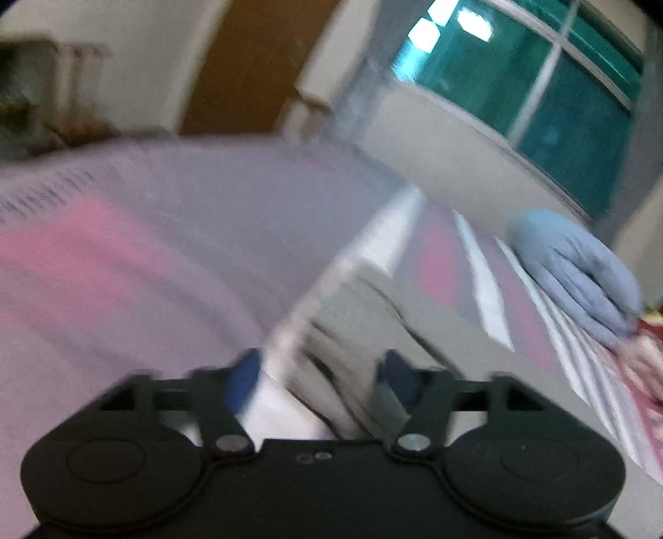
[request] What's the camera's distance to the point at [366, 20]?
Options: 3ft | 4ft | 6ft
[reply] 4ft
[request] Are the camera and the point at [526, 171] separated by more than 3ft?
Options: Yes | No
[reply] Yes
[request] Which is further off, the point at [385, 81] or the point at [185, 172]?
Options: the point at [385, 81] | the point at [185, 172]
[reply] the point at [385, 81]
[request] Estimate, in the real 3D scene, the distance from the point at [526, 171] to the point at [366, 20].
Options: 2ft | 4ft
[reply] 4ft
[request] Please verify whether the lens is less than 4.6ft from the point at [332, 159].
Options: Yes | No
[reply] Yes
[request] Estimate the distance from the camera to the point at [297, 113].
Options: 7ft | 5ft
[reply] 5ft
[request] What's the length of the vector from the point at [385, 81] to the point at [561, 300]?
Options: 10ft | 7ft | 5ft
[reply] 5ft
